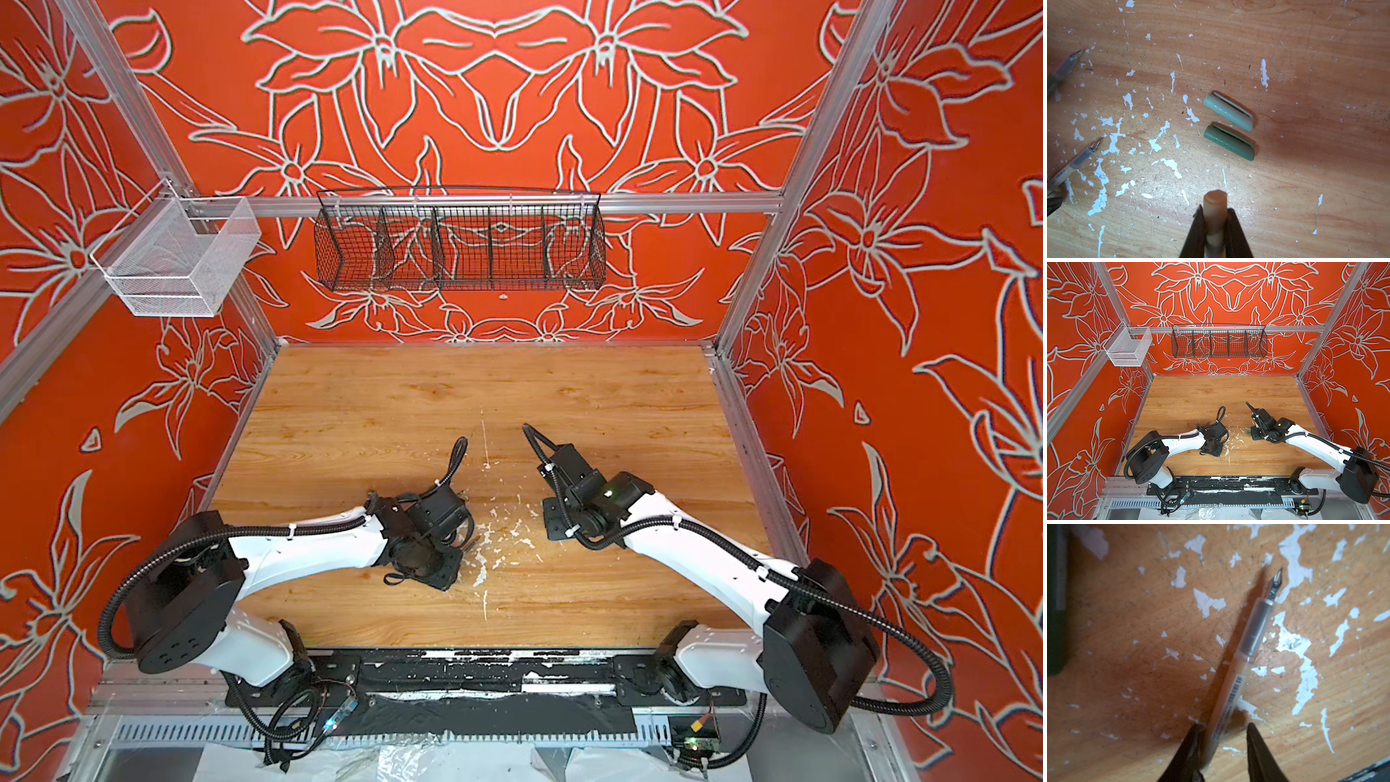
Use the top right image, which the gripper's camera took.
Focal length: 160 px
the surface at (1310, 94) ↔ the tan cap @ (1215, 197) distance	14.8 cm
front-most of the surface at (1133, 24), the tan cap @ (1215, 197)	The tan cap @ (1215, 197)
viewer distance to the surface at (1310, 94)	16.9 cm
the surface at (1125, 13) depth estimate	18.3 cm
real distance the surface at (1326, 172) to the surface at (1133, 24)	26.5 cm
distance the surface at (1194, 112) to the surface at (1092, 231)	19.4 cm
viewer distance to the surface at (1092, 231)	20.0 cm
camera proximity the surface at (1326, 172) vs the surface at (1064, 144)	The surface at (1326, 172)
